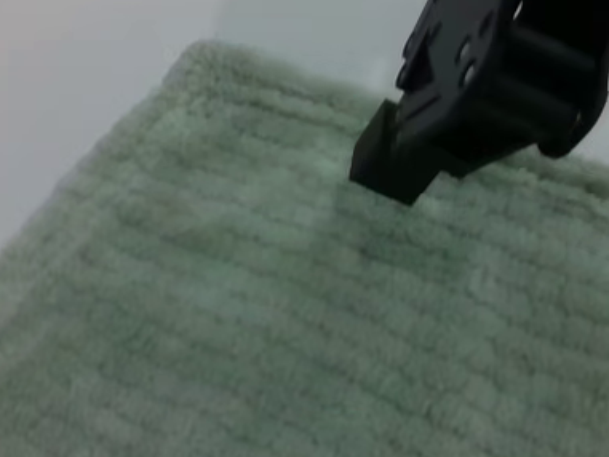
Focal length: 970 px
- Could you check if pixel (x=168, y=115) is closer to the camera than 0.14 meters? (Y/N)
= N
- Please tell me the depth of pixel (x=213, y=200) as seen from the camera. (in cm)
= 29.0
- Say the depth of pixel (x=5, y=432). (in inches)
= 9.9
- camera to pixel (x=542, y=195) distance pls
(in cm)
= 27.3
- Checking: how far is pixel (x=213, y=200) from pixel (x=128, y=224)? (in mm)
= 26
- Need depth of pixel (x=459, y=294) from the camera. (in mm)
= 259
